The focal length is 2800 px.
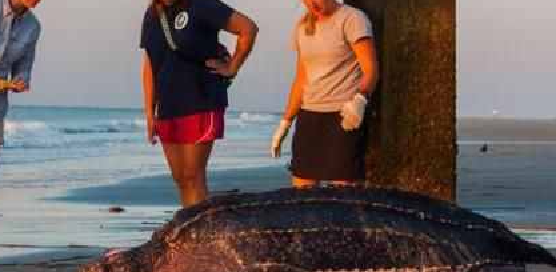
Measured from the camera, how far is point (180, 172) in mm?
16105

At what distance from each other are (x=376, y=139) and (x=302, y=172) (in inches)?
136

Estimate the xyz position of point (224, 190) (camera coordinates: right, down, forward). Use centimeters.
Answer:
(-69, 70, 3606)

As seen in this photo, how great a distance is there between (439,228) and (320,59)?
19.1 ft

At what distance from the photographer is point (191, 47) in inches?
638

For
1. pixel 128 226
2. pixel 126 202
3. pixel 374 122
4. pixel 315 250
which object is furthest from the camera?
pixel 126 202

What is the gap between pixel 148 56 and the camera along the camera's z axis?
16.7m

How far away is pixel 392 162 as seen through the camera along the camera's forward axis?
19.0 metres

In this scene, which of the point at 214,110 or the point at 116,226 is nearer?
the point at 214,110

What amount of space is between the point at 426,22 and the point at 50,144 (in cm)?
5213

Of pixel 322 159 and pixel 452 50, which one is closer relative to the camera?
pixel 322 159

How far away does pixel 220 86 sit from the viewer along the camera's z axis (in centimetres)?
1643

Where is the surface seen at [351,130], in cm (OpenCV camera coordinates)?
(40, -3, 1513)

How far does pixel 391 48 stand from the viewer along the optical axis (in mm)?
19056

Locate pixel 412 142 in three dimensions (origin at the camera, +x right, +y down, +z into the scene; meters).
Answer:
(0.91, 0.04, 18.95)

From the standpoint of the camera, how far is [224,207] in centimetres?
951

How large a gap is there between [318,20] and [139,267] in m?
5.74

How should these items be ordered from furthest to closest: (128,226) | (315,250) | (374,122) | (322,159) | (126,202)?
(126,202) > (128,226) > (374,122) > (322,159) > (315,250)

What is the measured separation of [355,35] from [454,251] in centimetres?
566

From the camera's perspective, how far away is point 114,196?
110 feet

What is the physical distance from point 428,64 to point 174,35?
3.38 m

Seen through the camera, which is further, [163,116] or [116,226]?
[116,226]

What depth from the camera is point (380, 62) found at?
19.1m
